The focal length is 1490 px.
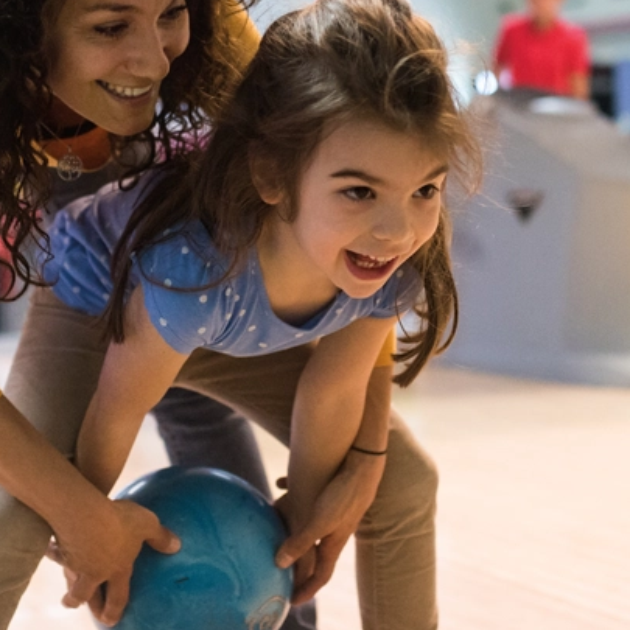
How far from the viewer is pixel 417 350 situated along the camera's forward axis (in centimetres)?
153

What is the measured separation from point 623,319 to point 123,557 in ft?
9.78

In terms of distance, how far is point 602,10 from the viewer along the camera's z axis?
12862mm

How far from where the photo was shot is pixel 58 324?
4.95ft

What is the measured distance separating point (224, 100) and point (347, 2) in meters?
0.17

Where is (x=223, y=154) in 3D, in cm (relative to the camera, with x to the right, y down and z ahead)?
(-9, -15, 141)

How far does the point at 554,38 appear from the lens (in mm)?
6698

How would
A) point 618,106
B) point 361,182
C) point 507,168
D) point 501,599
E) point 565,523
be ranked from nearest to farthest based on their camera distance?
point 361,182 < point 501,599 < point 565,523 < point 507,168 < point 618,106

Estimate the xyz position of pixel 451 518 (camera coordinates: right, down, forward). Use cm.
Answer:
(24, 36, 264)

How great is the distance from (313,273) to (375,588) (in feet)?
1.20

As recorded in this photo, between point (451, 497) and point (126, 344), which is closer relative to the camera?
point (126, 344)

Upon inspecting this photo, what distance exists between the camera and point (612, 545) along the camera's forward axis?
248 centimetres

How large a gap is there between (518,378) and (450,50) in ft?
9.54

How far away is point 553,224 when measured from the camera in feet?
13.8

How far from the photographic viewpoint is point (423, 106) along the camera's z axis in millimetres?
1339

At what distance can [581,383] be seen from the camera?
4168 millimetres

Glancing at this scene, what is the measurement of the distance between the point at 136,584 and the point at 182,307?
0.97ft

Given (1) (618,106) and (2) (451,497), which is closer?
(2) (451,497)

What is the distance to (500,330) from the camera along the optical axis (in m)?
4.44

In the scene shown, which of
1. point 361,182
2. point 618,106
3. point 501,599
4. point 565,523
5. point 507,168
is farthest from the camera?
point 618,106

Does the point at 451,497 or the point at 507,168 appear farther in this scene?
the point at 507,168

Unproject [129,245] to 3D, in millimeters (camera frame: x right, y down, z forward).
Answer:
(-178, -67, 1423)

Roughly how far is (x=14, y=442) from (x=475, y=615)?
38.2 inches
